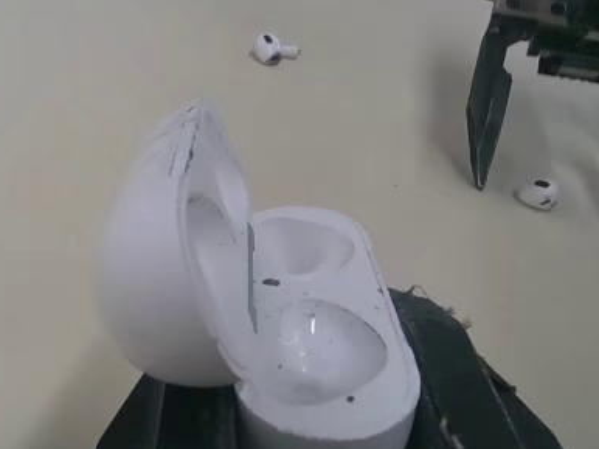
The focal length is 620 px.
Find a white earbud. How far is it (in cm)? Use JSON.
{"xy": [537, 193], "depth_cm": 28.2}
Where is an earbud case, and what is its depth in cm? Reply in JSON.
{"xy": [269, 305], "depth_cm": 7.4}
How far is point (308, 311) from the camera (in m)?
0.073
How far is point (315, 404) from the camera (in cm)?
6.3
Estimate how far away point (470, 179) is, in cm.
29.0
